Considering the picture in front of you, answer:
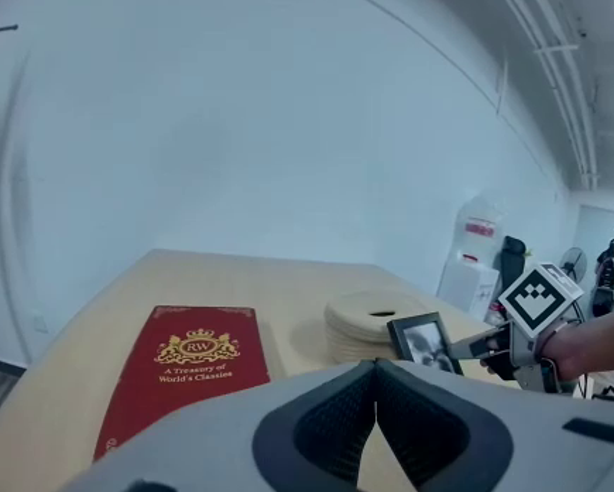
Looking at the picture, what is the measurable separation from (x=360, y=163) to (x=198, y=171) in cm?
68.2

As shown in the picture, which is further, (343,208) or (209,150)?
(343,208)

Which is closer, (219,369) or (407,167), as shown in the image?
(219,369)

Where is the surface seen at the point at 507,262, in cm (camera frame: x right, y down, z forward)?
(182.3, 13.7, 140.7)

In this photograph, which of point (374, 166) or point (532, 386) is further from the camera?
point (374, 166)

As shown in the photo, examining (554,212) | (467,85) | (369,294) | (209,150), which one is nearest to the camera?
(369,294)

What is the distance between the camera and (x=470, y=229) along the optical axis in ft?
3.694

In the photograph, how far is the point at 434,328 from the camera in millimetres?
286

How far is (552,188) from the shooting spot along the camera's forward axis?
1.717 metres

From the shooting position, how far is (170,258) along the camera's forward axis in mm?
730

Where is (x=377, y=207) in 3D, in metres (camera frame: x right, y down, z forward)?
(0.348, -0.201, 1.026)

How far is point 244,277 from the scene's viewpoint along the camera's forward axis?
675mm

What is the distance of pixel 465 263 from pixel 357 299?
45.96 inches

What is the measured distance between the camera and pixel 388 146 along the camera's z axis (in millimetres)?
966

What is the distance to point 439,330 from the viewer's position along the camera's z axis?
11.32 inches

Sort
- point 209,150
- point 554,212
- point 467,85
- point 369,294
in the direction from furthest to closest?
point 554,212 → point 467,85 → point 209,150 → point 369,294

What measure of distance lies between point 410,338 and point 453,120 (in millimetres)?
1434

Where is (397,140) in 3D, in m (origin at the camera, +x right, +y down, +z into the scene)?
(0.438, -0.555, 0.972)

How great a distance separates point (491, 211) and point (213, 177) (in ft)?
5.020

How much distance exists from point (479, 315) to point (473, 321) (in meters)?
0.940

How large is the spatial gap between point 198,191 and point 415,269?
1.197 metres

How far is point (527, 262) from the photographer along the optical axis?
5.652 feet

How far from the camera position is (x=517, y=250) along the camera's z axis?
4.686 ft
